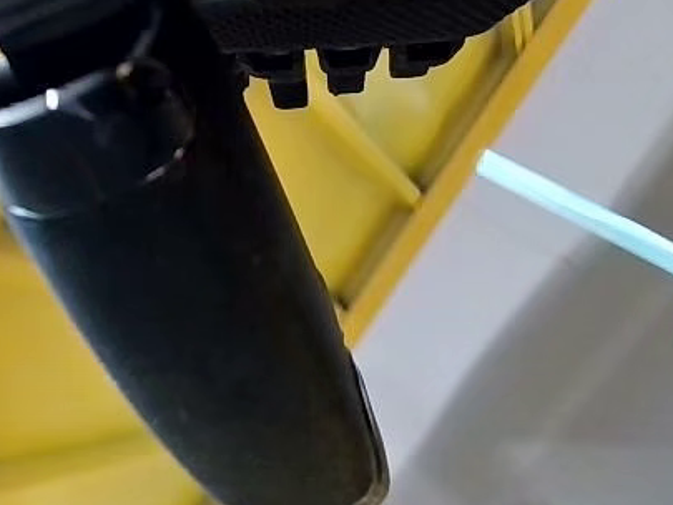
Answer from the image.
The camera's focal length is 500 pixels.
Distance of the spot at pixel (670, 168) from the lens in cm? Along the camera's viewing axis, the spot at pixel (670, 168) is 67.2 cm out.
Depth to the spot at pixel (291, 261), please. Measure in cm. The spot at pixel (291, 261) sits 6.4 cm from the camera.
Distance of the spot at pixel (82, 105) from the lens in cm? From the viewpoint of this photo, the spot at pixel (82, 105) is 4.8 cm away.
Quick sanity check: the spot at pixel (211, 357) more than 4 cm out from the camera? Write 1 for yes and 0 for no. 1
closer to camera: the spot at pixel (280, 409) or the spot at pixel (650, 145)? Looking at the spot at pixel (280, 409) and the spot at pixel (650, 145), what sits nearer the lens is the spot at pixel (280, 409).
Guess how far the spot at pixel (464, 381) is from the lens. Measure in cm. Along the camera's viewing axis, the spot at pixel (464, 381) is 73.0 cm out.
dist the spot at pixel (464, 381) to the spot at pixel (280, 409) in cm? Between the spot at pixel (464, 381) and the spot at pixel (280, 409), the distance is 70.3 cm.
